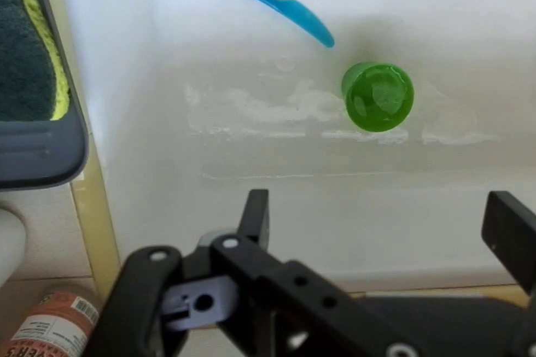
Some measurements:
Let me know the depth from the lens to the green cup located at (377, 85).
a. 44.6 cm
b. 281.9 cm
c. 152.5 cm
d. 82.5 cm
a
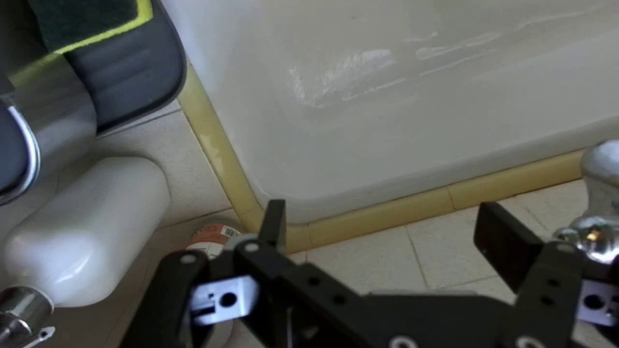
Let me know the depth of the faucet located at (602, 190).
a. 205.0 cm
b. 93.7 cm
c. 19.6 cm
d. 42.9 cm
c
